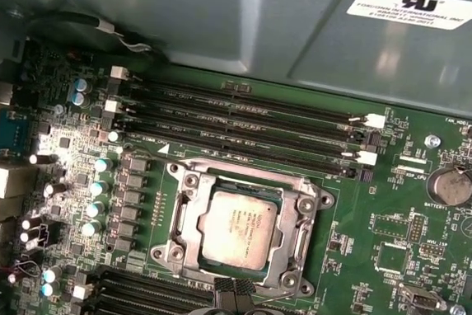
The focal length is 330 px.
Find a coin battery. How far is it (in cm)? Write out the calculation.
Location: (449, 186)
Opposite edges: (448, 165), (448, 205)
Size in the image = 205 - 165 = 40 px
Physical size ~ 2.3 cm
Distance from the camera = focal length * physical size / size in the image = 330 * 2.3 / 40 = 19.0 cm
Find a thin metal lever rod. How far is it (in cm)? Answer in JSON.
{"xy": [278, 297], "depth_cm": 19.7}
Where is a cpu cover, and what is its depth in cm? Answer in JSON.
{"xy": [251, 178], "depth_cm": 19.8}
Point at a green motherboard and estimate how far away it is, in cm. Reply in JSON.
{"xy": [373, 234], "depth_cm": 19.3}
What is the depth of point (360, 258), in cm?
19.5
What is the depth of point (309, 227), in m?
0.193
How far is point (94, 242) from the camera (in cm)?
21.2
